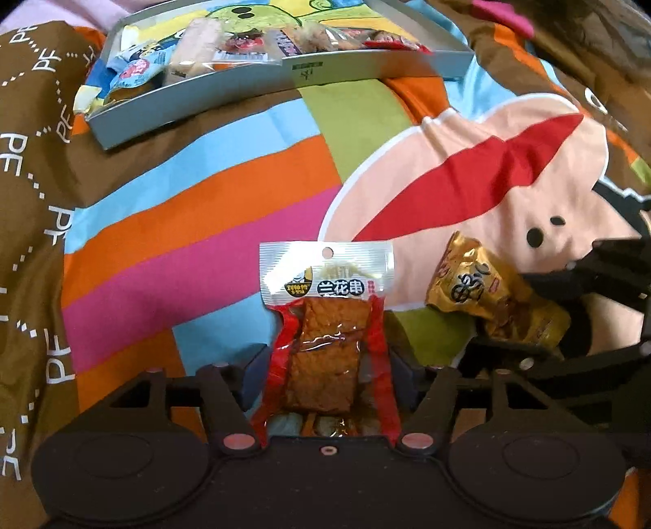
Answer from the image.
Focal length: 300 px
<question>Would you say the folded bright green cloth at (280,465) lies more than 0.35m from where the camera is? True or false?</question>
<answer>No folded bright green cloth in view.</answer>
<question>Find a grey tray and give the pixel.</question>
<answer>(284,77)</answer>
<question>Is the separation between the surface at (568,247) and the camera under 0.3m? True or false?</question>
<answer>True.</answer>
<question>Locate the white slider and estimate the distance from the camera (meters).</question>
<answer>Not visible.</answer>
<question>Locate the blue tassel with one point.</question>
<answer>Not in frame.</answer>
